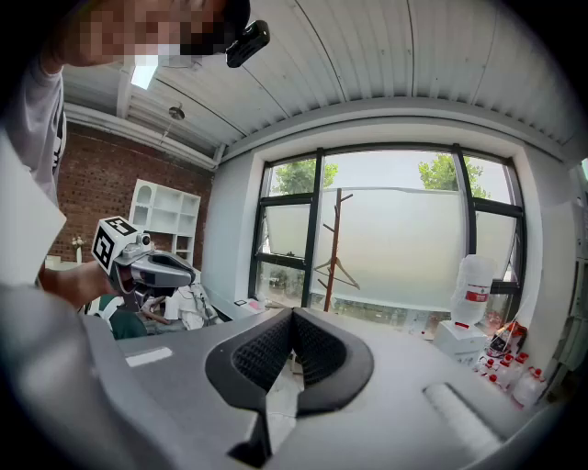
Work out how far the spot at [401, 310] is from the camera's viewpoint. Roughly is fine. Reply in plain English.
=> I'd say 1.1 m.
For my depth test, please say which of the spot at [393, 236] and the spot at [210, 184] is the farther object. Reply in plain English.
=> The spot at [210, 184] is further away.
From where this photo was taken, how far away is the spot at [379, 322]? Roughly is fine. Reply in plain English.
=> The camera is 1.2 m from the spot at [379, 322].
